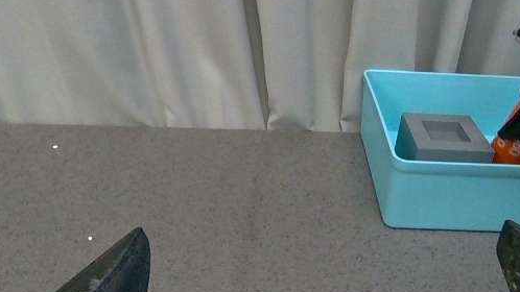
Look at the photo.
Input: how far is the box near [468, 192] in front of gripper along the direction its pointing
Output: 29.0 centimeters
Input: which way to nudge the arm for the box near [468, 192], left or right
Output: Right
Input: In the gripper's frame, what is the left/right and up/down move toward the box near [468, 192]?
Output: Right by 19.3 centimeters / down by 18.4 centimeters
